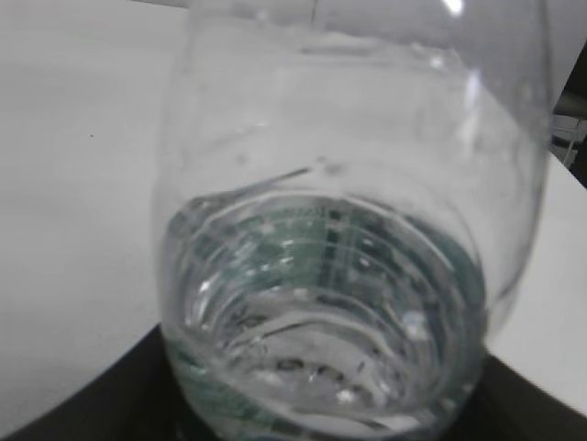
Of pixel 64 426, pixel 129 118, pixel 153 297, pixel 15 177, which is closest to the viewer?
pixel 64 426

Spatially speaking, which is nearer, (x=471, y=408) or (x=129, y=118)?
(x=471, y=408)

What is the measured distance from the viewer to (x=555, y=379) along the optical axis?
0.571 ft

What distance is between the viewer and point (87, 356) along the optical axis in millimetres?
156

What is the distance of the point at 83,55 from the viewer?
39.1 cm

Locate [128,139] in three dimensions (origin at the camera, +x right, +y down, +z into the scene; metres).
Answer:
(-0.104, -0.042, 0.285)

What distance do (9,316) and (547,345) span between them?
0.210 metres

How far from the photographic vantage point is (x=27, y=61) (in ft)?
1.185

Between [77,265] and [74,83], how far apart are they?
204 millimetres

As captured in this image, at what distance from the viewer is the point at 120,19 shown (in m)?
0.498

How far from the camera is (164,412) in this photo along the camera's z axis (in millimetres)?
91

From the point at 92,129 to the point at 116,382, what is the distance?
241mm

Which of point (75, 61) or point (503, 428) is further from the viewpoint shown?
point (75, 61)

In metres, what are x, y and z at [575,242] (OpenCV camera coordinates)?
(0.159, 0.021, 0.258)

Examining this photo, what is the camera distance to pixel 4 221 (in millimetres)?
206

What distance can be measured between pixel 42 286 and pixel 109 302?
28mm

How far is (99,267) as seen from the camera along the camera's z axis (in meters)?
0.191
